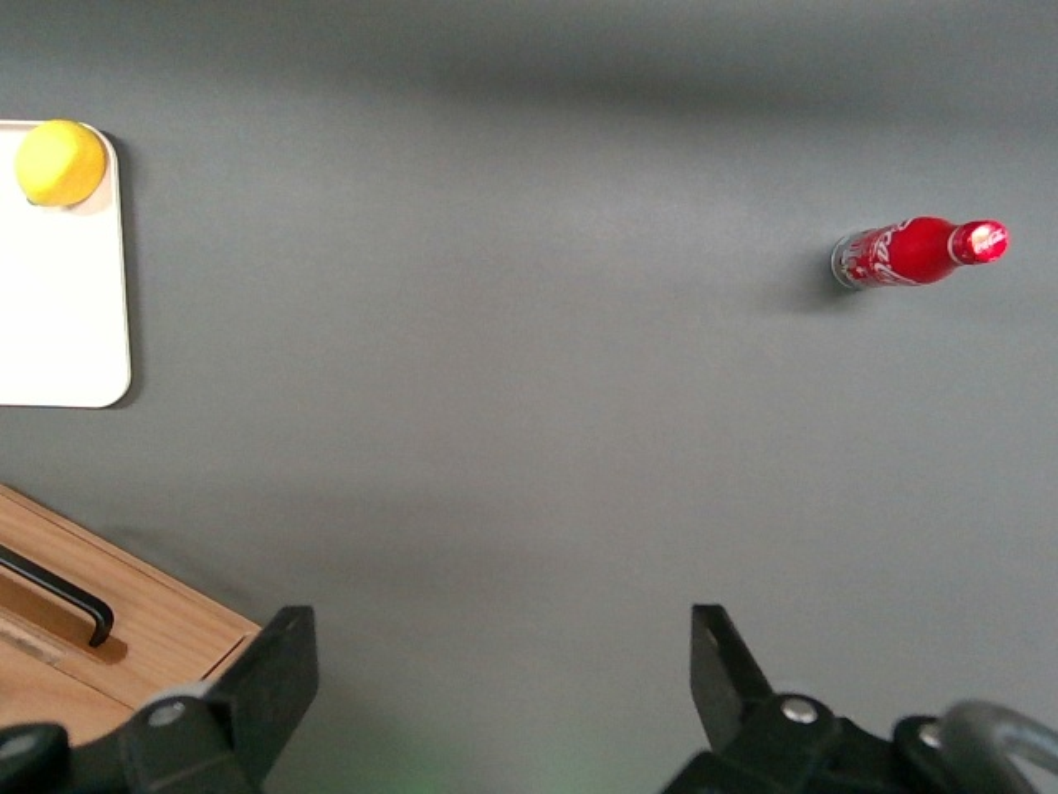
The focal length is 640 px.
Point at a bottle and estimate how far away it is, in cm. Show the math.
Location: (916, 252)
Edge pixels: (911, 219), (927, 283)
Size in pixels = √((927 - 911)² + (283 - 219)²) = 66 px
Actual size ≈ 5.0 cm
Depth = focal length · actual size / size in pixels = 640 · 5.0 / 66 = 48.5 cm
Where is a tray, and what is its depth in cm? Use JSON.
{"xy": [63, 321], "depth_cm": 60.8}
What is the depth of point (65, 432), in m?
0.622
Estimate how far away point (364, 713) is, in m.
0.655
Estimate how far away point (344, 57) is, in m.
0.572
